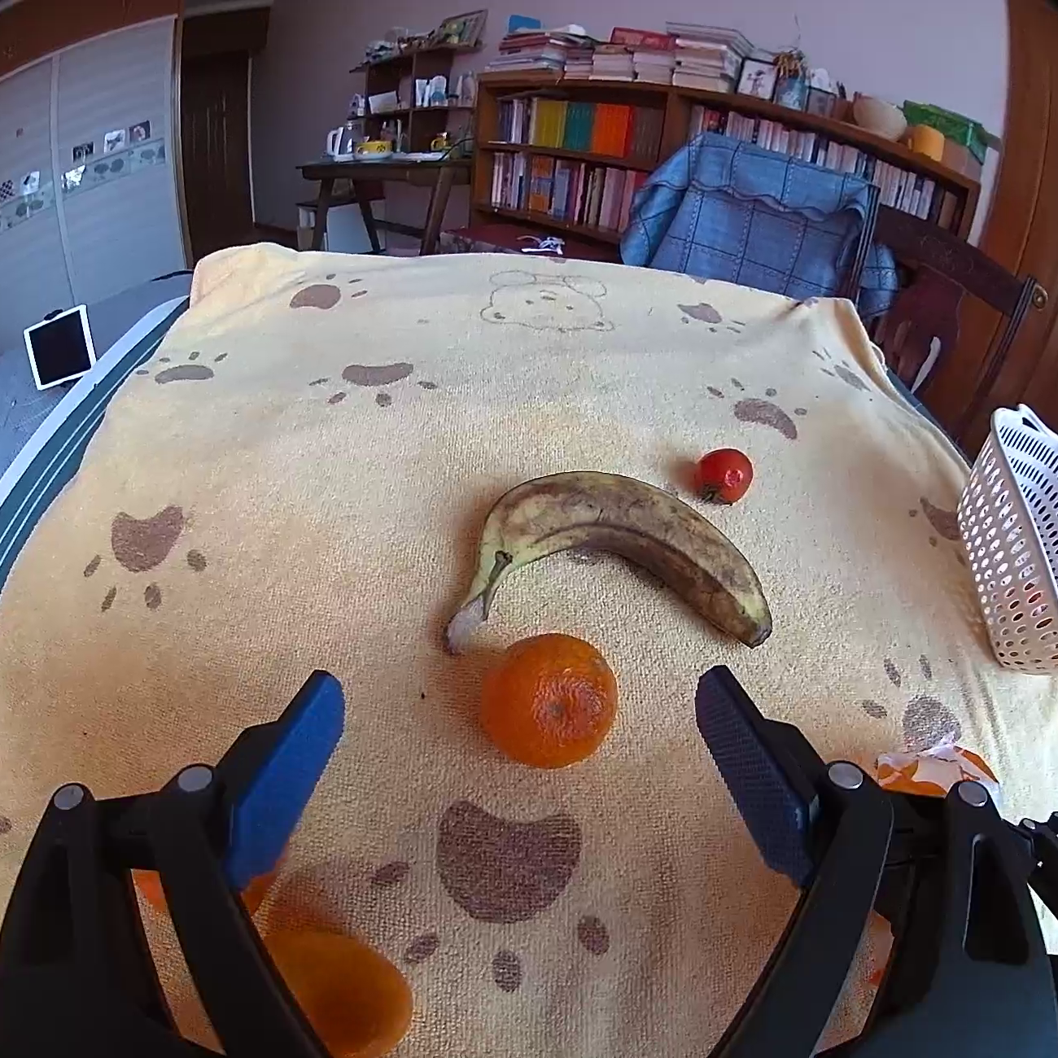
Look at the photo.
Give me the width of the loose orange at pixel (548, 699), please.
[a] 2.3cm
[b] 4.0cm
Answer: b
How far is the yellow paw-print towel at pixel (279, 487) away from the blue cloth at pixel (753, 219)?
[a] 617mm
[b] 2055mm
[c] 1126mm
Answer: c
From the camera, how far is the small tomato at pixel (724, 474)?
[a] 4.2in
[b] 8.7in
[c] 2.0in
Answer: b
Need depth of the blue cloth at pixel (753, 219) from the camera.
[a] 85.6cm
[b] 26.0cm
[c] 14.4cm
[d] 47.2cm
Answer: a
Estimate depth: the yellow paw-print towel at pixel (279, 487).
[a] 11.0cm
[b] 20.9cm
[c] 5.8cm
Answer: b
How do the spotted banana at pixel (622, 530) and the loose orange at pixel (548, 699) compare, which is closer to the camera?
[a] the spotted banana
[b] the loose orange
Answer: b
